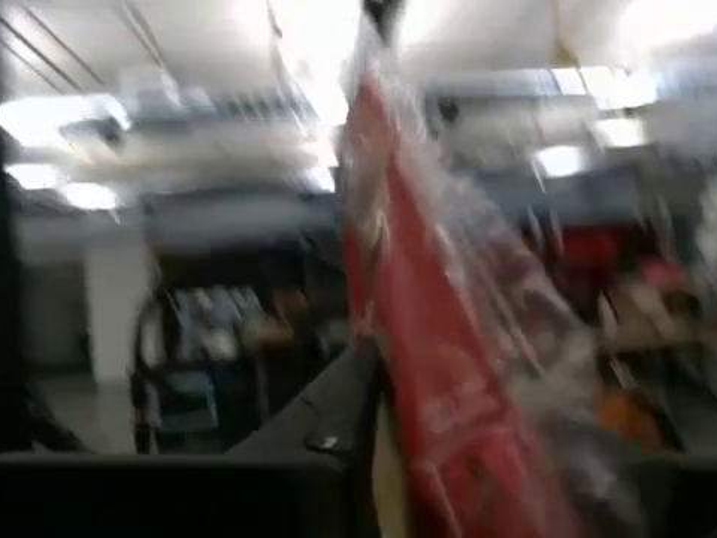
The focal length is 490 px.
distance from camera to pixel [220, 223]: 4.36 m
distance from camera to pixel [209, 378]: 2.41 m
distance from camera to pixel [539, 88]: 3.95 m
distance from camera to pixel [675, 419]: 2.73 m
